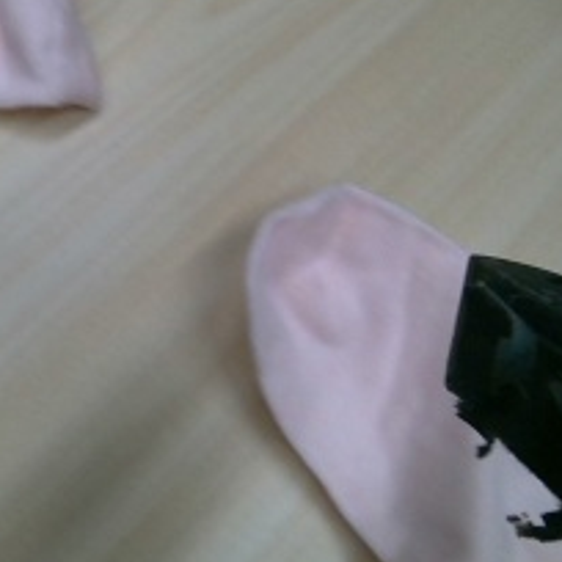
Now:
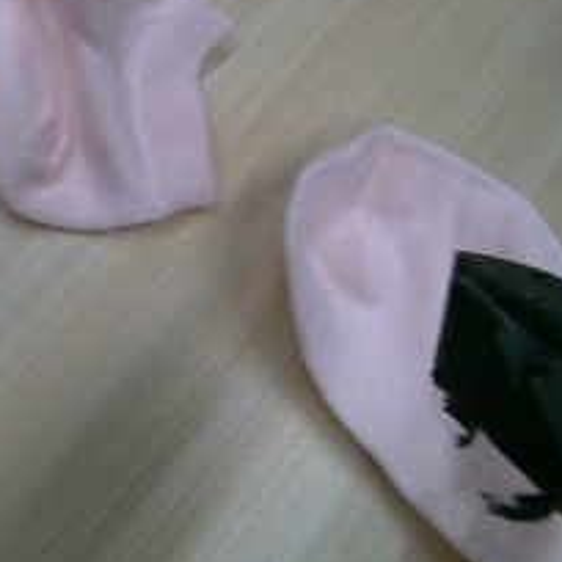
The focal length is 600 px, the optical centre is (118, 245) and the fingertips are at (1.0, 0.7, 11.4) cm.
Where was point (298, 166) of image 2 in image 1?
[264, 214]
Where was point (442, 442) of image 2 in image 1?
[386, 474]
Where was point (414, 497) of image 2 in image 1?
[355, 521]
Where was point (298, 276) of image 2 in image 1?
[258, 310]
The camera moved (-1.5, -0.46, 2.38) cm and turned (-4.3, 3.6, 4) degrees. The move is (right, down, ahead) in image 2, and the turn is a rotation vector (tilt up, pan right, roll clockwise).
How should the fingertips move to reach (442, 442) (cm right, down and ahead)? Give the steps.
In image 1: (386, 474)
Lens distortion: small
With the camera's turn undone = (386, 474) rotated by (4.3, -3.6, -4) degrees = (349, 402)
Shift in x = 349 − 442 = -93 px
Pixels from centre = 349 − 118 = 231 px
Depth = (focal length × move right − pixels from centre × move ahead) / shift = (600 × (-1.5) − 231 × 2.38) / (-93) = (-900 − 549.78) / (-93) = -1449.78 / (-93) = 15.6 cm
Right of the camera = (x − centre x) × depth / focal length = (442 − 118) × 15.6 / 600 = 8.4 cm
Down from the camera = (y − centre y) × depth / focal length = (442 − 245) × 15.6 / 600 = 5.1 cm
Offset = (right, down, depth) − fingertips = (8.4, 5.1, 15.6) − (1.0, 0.7, 11.4) = (7.4, 4.4, 4.2) cm
If I closed now, would that point be between the fingertips? no
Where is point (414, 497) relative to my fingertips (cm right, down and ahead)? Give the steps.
In image 1: (355, 521)
Lens distortion: small
With the camera's turn undone = (355, 521) rotated by (4.3, -3.6, -4) degrees = (322, 448)
Shift in x = 322 − 414 = -92 px
Pixels from centre = 322 − 118 = 204 px
Depth = (focal length × move right − pixels from centre × move ahead) / shift = (600 × (-1.5) − 204 × 2.38) / (-92) = (-900 − 485.52) / (-92) = -1385.52 / (-92) = 15.1 cm
Right of the camera = (x − centre x) × depth / focal length = (414 − 118) × 15.1 / 600 = 7.4 cm
Down from the camera = (y − centre y) × depth / focal length = (497 − 245) × 15.1 / 600 = 6.3 cm
Offset = (right, down, depth) − fingertips = (7.4, 6.3, 15.1) − (1.0, 0.7, 11.4) = (6.4, 5.6, 3.7) cm
If I closed now, would that point be between the fingertips? no
